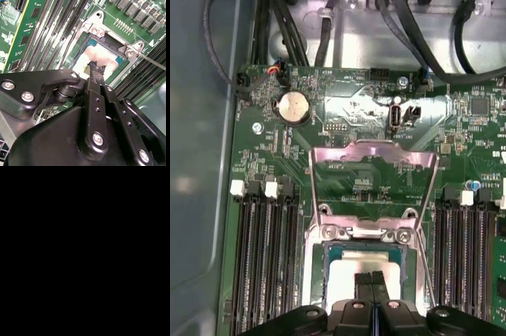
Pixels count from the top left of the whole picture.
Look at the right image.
Q1. What's the distance between the cpu cover at [373, 153] and point [407, 173]? Use meters.
A1. 0.026 meters.

Q2. How far is point [410, 127] located from point [174, 181]? Use meters.
A2. 0.137 meters.

Q3. At what distance from the camera does the cpu cover at [373, 153] appear? Use meters.
A3. 0.177 meters.

Q4. Give the depth of point [371, 185] relative to the camera. Use meters.
A4. 0.179 meters.

